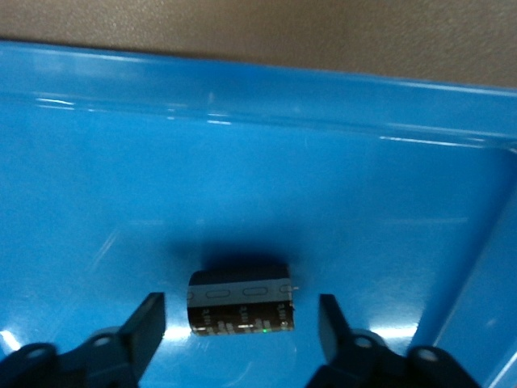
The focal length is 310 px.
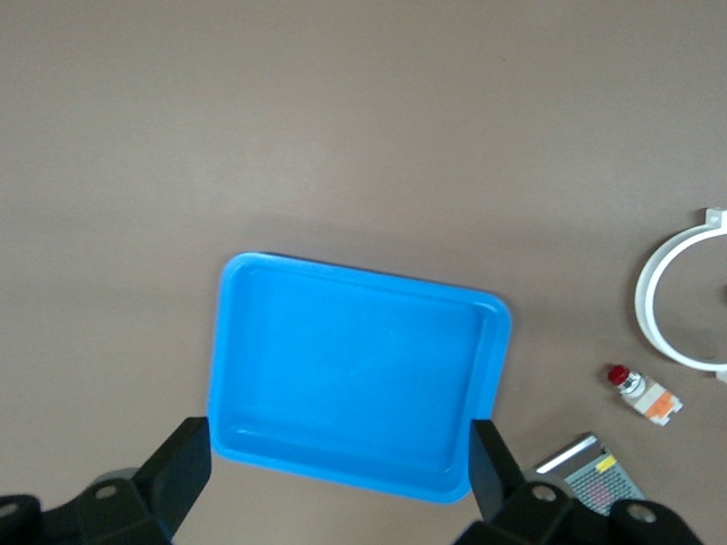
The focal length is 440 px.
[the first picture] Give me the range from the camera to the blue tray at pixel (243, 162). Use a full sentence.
The distance between the camera and the blue tray at pixel (243, 162) comes out to 13.1 centimeters.
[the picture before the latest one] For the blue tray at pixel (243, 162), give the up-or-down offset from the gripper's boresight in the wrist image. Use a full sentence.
In the gripper frame, the blue tray at pixel (243, 162)'s up/down displacement from the approach line is 8.0 centimeters up.
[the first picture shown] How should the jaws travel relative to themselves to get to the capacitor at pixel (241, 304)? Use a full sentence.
For the tool tip to get to the capacitor at pixel (241, 304), move it 0.2 centimeters right, 1.9 centimeters up and 2.8 centimeters back.
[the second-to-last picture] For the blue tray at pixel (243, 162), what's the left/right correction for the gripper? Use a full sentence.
The left/right gap between the gripper fingers and the blue tray at pixel (243, 162) measures 0.3 centimeters right.
